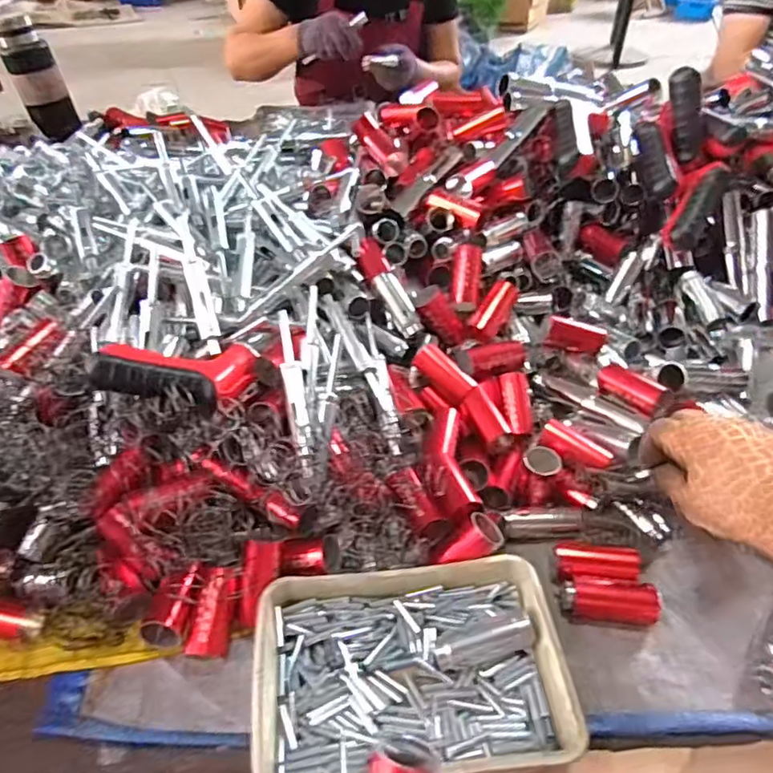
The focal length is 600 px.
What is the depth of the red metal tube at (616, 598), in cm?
45.1
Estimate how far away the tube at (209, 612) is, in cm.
43.8
